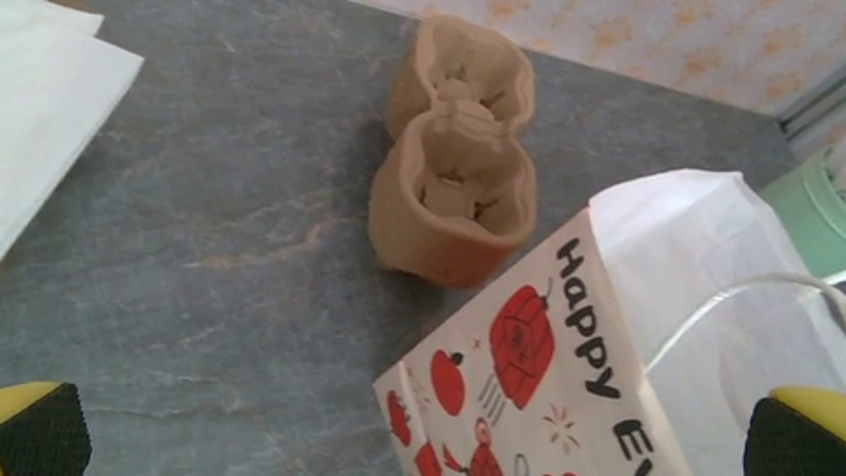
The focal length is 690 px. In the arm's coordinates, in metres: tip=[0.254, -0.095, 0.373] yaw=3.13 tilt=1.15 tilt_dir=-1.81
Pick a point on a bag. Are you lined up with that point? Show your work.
Bag: pixel (556, 443)
Spot straight below the gripper: below the image
Offset right in the image ~ 0.146 m
Offset up in the image ~ 0.052 m
Image right, in the arm's axes = (cos(yaw), sin(yaw)) = (cos(3.13), sin(3.13)) = (-1.000, 0.012)
Image up, in the arm's axes = (-sin(yaw), cos(yaw)) = (-0.012, -1.000)
Move = offset right * image right + offset up * image up = 0.146 * (-1.000, 0.012) + 0.052 * (-0.012, -1.000) = (-0.147, -0.050) m
Goal = tip + move = (0.254, -0.095) + (-0.147, -0.050) = (0.107, -0.145) m
Distance to move = sqrt((-0.147)**2 + (-0.050)**2) = 0.155 m
Lined up (within 0.02 m)? 0.155 >= 0.02, so no
